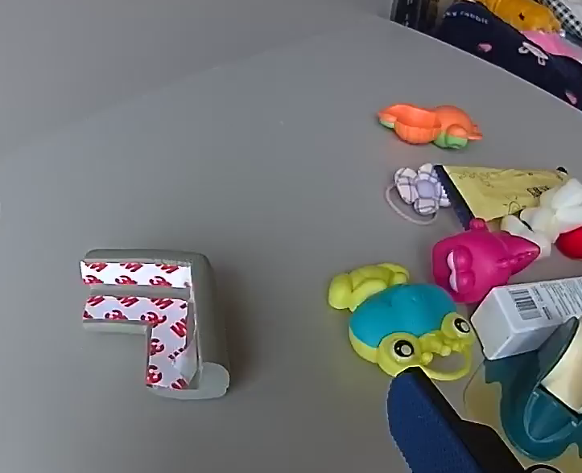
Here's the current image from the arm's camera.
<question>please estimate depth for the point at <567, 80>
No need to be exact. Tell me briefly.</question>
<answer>62 cm from the camera.</answer>
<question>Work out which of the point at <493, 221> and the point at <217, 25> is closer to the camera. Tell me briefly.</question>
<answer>The point at <493, 221>, it seems.</answer>
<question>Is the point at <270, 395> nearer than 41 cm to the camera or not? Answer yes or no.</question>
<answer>Yes</answer>
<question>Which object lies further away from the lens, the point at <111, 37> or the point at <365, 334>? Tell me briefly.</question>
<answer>The point at <111, 37> is further away.</answer>
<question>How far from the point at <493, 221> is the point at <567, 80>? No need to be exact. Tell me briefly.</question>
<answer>Approximately 48 cm.</answer>
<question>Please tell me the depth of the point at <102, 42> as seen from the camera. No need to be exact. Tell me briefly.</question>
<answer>It's roughly 31 cm from the lens.</answer>
